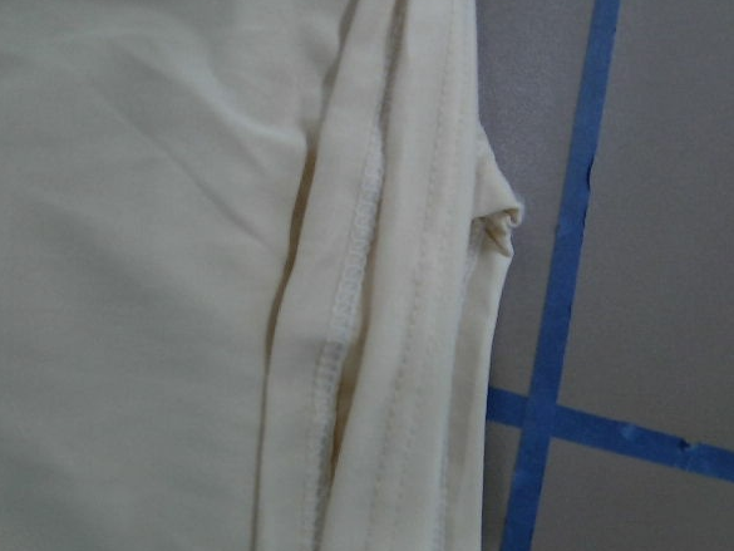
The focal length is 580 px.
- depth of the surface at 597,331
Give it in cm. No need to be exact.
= 19
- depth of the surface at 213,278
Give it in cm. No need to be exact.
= 16
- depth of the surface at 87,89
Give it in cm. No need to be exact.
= 16
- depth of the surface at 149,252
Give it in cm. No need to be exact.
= 15
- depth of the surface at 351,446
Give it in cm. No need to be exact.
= 15
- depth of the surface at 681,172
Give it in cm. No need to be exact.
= 21
